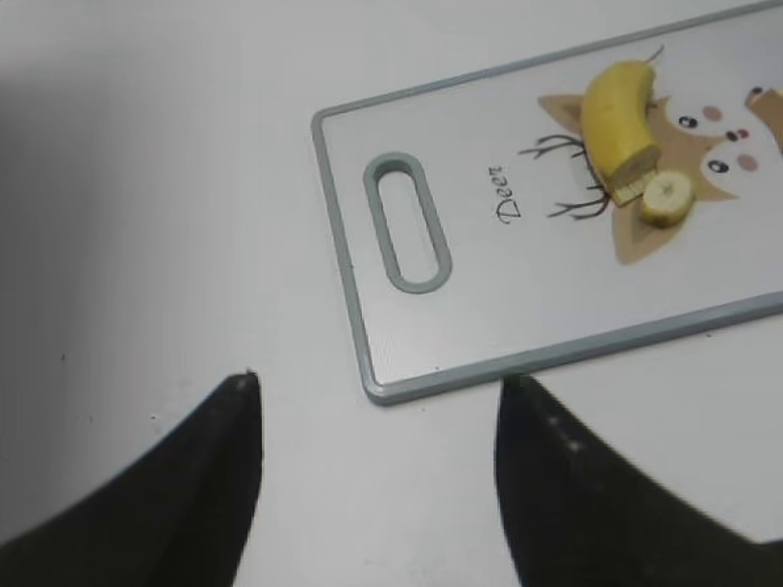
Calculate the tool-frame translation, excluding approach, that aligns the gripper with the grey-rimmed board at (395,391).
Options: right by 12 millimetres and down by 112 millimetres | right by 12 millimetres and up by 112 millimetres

right by 12 millimetres and down by 112 millimetres

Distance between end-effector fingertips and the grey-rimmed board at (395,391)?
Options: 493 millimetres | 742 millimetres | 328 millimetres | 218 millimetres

218 millimetres

